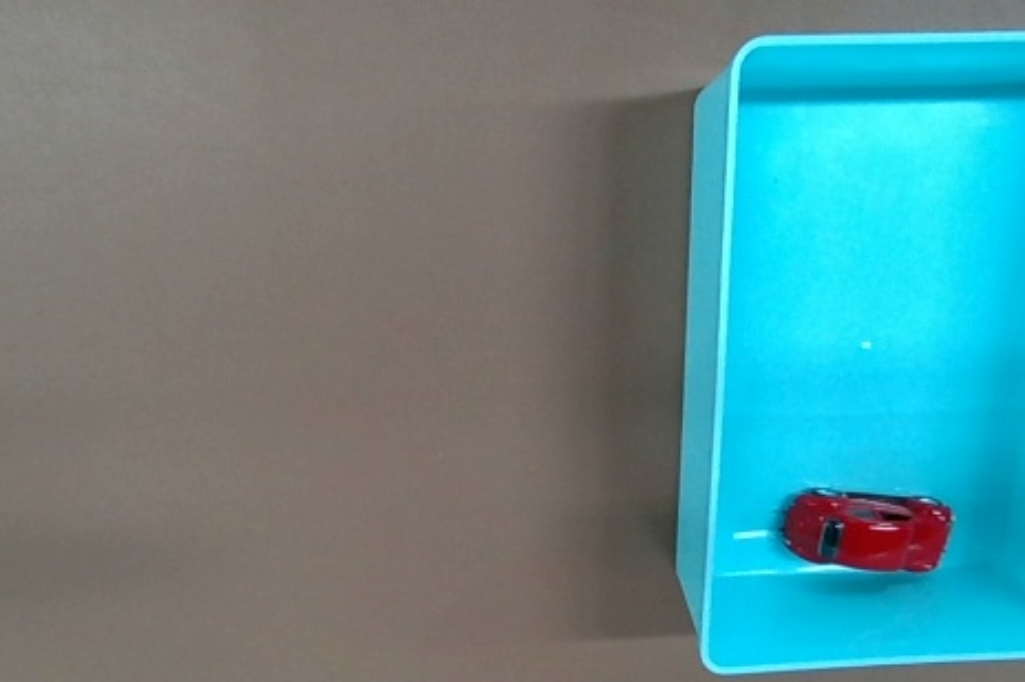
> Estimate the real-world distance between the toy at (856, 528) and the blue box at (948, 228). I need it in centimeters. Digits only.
18.4
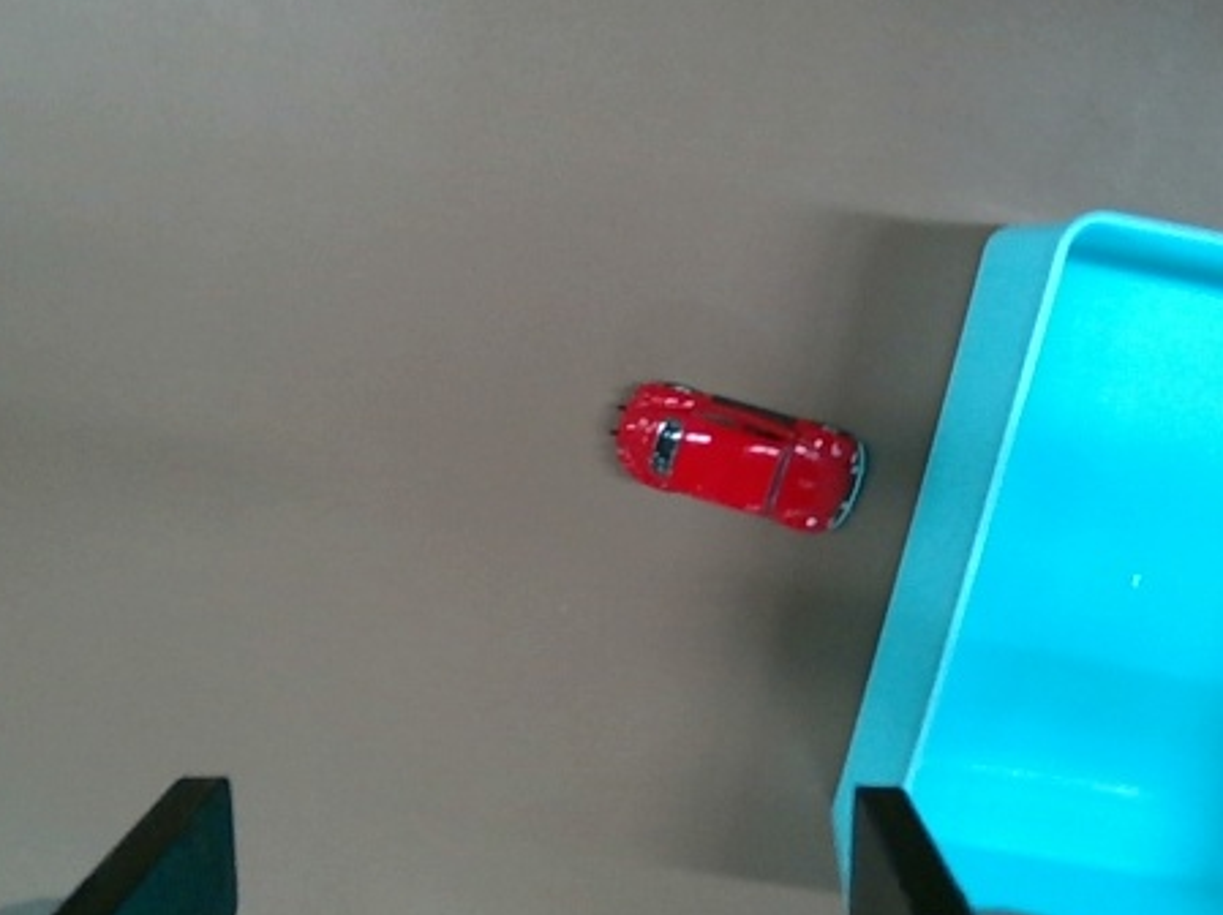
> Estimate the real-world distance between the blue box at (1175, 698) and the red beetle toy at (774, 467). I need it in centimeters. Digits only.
23.4
